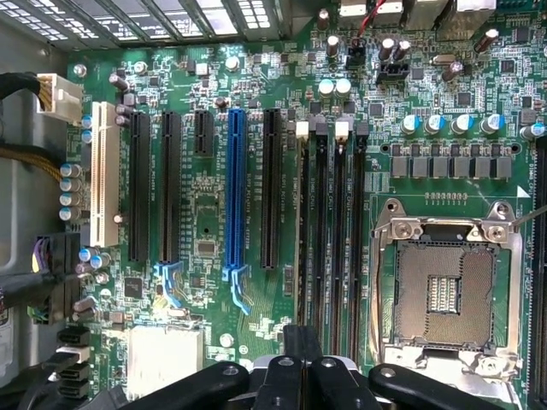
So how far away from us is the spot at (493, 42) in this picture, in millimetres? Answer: Looks like 177mm.
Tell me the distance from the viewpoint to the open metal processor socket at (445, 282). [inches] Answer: It's 7.2in away.
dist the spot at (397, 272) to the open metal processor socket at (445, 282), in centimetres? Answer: The distance is about 2.6cm.
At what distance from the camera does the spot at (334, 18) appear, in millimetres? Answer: I'd say 189mm.
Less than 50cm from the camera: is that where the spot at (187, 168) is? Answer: yes
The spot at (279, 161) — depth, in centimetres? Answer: Maybe 19.4cm.
